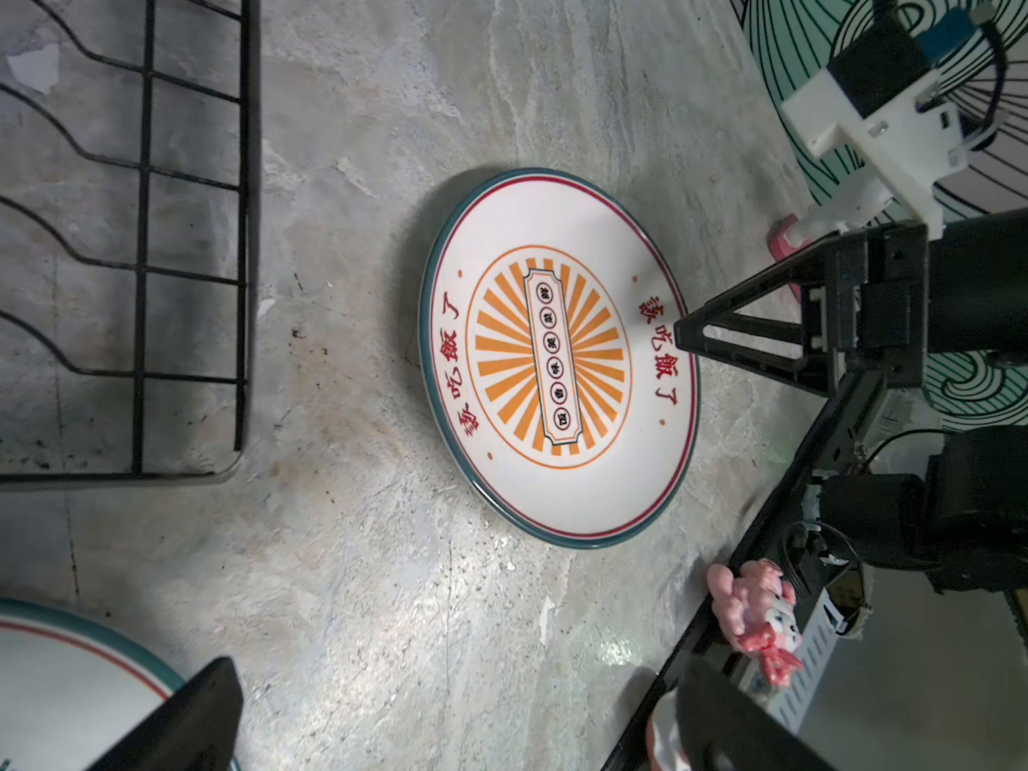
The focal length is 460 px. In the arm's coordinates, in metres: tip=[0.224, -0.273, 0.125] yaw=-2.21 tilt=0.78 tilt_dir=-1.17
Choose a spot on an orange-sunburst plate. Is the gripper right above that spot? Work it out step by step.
Orange-sunburst plate: at (555, 367)
Where the gripper would land: (331, 590)
Gap right in the image ≈ 0.124 m
Gap up in the image ≈ 0.107 m
Image right, in the arm's axes = (cos(yaw), sin(yaw)) = (cos(-2.21), sin(-2.21)) = (-0.597, -0.803)
Image up, in the arm's axes = (-sin(yaw), cos(yaw)) = (0.803, -0.597)
Move = gap right · image right + gap up · image up = 0.124 · (-0.597, -0.803) + 0.107 · (0.803, -0.597) = (0.012, -0.163) m
Target = tip + move = (0.224, -0.273) + (0.012, -0.163) = (0.236, -0.436) m
Distance to move = √(0.012² + (-0.163)²) = 0.163 m
Lined up (within 0.02 m)? 0.163 ≥ 0.02, so no
